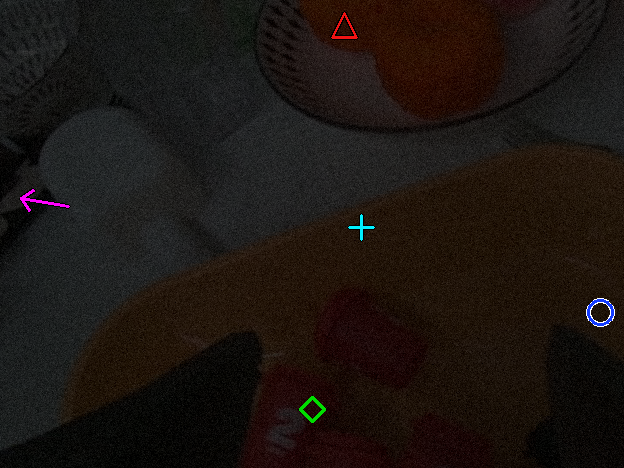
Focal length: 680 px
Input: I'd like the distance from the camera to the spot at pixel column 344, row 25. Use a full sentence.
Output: From the viewpoint of this photo, the spot at pixel column 344, row 25 is 0.401 metres away.
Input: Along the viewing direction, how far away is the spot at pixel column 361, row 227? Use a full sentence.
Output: The distance between the lens and the spot at pixel column 361, row 227 is 0.284 metres.
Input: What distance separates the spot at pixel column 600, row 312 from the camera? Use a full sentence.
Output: The spot at pixel column 600, row 312 lies at roughly 0.286 metres from the camera.
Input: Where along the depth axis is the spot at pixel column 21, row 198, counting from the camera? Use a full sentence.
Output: Relative to the camera, the spot at pixel column 21, row 198 sits at a depth of 0.422 metres.
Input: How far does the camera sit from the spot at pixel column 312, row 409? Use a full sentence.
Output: Measured from the camera, the spot at pixel column 312, row 409 is 0.270 metres away.
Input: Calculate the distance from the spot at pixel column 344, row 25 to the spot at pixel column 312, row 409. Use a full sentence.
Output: distance from the spot at pixel column 344, row 25 to the spot at pixel column 312, row 409 is roughly 0.232 metres
